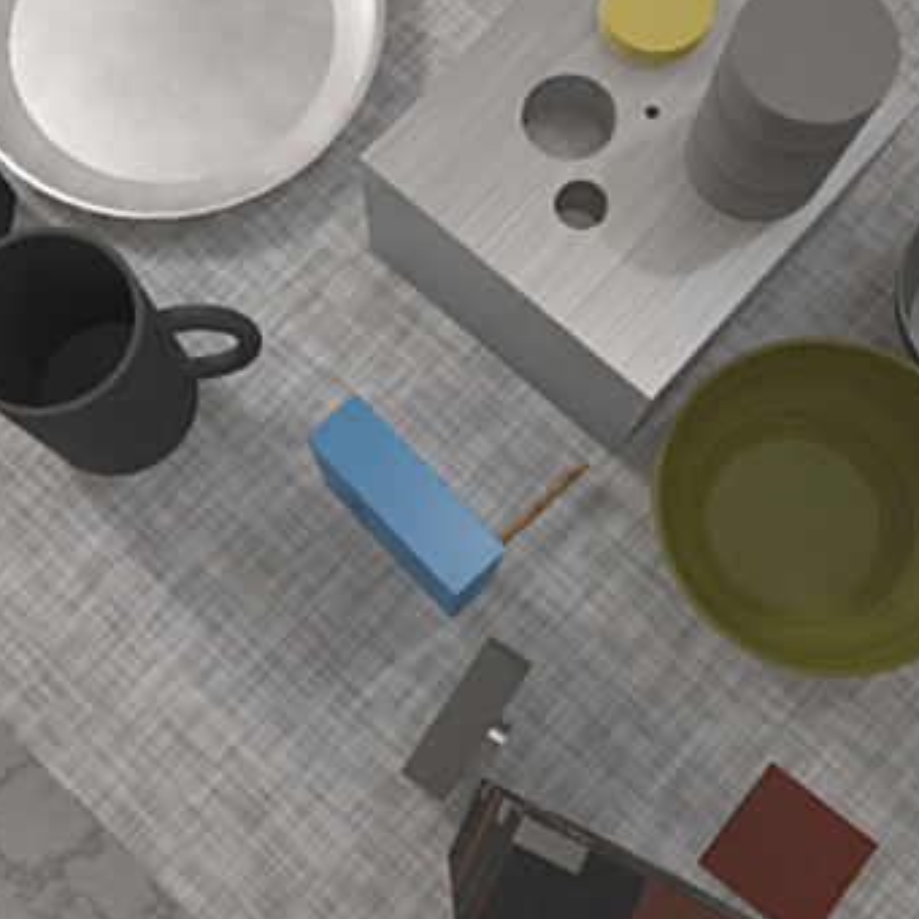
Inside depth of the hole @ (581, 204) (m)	0.022
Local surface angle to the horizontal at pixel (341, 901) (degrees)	0
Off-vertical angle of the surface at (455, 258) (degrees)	1
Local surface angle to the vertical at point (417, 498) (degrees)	90
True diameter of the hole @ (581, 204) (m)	0.021
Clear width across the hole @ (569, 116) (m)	0.037
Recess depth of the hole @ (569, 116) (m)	0.023
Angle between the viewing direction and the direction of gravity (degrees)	15
